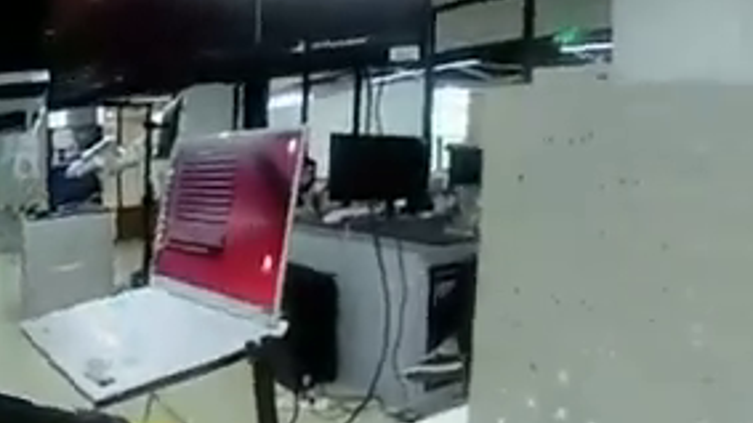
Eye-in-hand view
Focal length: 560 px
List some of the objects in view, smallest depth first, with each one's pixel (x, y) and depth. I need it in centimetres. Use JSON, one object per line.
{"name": "laptop", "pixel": [224, 230], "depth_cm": 74.3}
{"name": "black computer monitor", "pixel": [363, 166], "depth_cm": 296.6}

